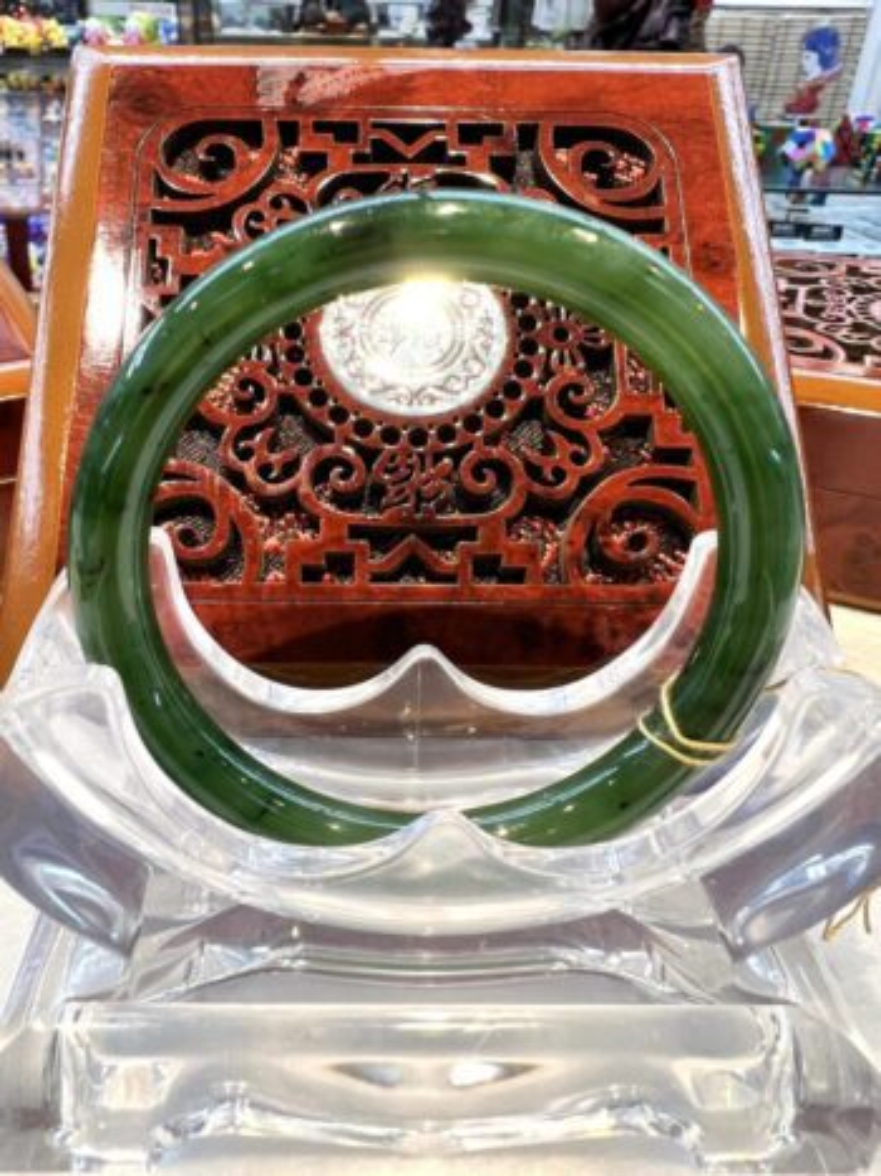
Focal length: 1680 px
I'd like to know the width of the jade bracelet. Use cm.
In reality, the jade bracelet is 7.5 cm wide.
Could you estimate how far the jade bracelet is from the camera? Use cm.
Seen from the camera, the jade bracelet lies at a depth of 17.1 cm.
